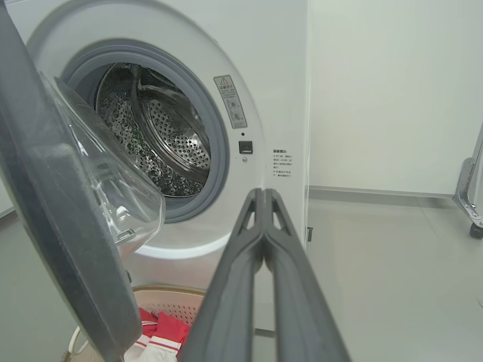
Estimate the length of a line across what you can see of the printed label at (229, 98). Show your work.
Real size ~ 6.9 cm
Edge pixels: (221, 76), (241, 127)
Size in pixels = sqrt((241 - 221)**2 + (127 - 76)**2) = 55 px
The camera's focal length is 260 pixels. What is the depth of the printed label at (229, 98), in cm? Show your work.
Depth = focal length * real size / size in pixels = 260 * 6.9 / 55 = 32.6 cm
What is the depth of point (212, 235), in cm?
44.5
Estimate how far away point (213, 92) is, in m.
0.34
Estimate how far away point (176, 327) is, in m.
0.44
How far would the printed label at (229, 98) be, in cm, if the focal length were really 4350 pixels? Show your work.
Depth = focal length * real size / size in pixels = 4350 * 6.9 / 55 = 545.7 cm
